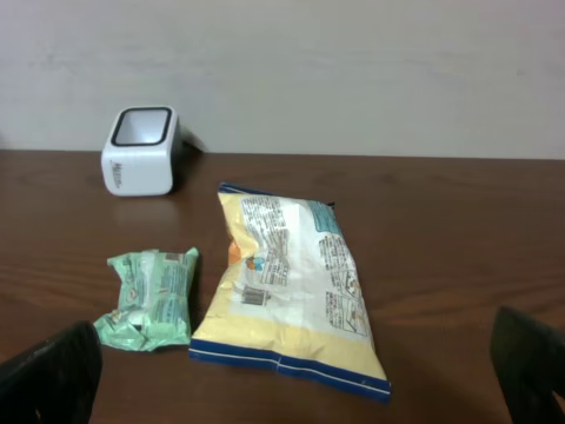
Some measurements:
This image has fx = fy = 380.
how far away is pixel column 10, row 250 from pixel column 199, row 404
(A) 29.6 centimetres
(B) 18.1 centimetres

A

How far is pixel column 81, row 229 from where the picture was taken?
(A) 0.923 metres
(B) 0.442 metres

B

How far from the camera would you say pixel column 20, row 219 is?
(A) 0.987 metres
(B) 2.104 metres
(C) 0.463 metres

C

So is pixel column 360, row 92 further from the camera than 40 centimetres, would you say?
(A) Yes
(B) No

A

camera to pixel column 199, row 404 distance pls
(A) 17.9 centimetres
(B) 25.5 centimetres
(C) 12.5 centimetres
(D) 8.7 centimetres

B

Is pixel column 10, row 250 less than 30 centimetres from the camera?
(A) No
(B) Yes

A

